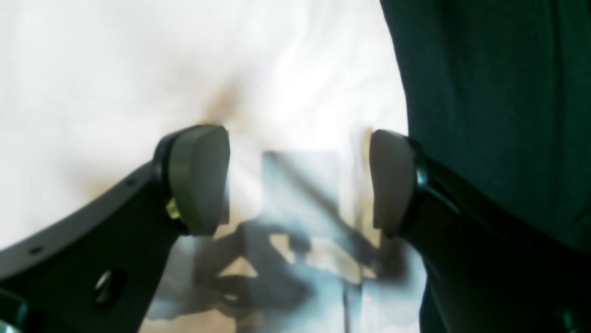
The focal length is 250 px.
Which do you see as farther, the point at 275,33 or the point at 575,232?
the point at 575,232

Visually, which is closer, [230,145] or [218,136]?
[218,136]

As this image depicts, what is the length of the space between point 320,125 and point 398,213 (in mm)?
56

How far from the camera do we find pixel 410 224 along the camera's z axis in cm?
7.6

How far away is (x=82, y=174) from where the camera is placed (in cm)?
10.7

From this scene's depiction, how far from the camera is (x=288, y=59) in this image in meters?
0.11

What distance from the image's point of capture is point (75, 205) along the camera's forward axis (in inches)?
4.25

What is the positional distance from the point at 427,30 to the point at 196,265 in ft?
0.51

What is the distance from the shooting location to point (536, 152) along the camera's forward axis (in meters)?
0.13

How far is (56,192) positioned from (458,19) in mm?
196

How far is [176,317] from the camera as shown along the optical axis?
121mm

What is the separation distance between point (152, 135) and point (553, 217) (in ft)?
0.69

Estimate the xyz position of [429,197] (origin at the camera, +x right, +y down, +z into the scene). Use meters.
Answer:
(0.036, 0.008, 0.069)

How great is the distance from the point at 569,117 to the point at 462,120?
0.06 m

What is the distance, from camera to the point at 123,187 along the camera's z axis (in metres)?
0.07

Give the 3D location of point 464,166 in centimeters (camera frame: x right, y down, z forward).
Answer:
(8.6, 0.0, 12.8)

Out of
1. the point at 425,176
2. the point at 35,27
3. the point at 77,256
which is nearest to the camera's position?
the point at 77,256

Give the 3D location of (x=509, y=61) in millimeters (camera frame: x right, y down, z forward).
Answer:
(106, -52, 124)

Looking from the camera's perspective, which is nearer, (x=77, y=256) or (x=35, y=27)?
(x=77, y=256)

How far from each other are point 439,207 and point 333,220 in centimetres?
6.3

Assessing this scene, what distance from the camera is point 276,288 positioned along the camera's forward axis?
0.12m

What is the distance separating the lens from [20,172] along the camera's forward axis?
0.10 m

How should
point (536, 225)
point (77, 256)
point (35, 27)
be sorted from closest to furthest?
1. point (77, 256)
2. point (35, 27)
3. point (536, 225)
